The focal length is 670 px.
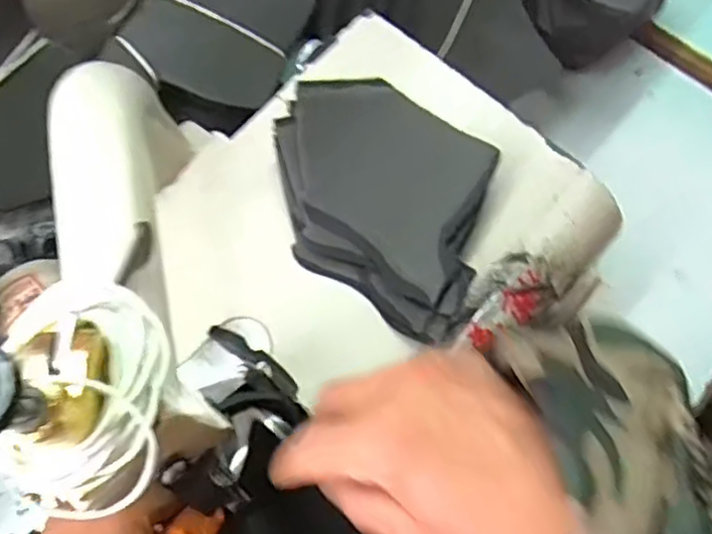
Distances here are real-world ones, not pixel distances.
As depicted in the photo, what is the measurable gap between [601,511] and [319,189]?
0.775 ft

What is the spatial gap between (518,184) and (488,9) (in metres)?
0.157

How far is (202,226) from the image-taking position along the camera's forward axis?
411 millimetres

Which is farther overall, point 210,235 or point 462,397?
point 210,235

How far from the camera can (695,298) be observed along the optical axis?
525 millimetres

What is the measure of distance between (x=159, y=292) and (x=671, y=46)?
527mm

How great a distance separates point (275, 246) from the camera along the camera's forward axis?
0.404 meters

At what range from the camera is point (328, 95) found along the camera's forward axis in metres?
0.401

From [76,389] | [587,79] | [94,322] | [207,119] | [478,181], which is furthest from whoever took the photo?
[587,79]

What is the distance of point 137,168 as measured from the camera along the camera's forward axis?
29.8 centimetres

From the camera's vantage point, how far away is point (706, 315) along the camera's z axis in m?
0.520

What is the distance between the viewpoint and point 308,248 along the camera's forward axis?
390 millimetres

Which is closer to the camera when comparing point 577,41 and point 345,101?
point 345,101

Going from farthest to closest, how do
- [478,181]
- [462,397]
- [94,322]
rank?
[478,181] → [462,397] → [94,322]

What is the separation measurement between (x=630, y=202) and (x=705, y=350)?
134 millimetres

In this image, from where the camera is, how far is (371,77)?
419mm

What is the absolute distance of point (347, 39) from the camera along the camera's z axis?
0.440 meters

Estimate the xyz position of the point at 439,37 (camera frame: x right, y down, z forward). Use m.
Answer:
(0.058, -0.161, 0.466)

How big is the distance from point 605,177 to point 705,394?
0.639ft

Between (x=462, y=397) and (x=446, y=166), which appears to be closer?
(x=462, y=397)

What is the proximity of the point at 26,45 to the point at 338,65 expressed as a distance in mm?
198

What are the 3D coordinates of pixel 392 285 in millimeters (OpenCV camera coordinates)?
(21, 10, 376)

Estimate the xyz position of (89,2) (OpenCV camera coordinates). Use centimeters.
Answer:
(-20.4, -20.3, 51.5)
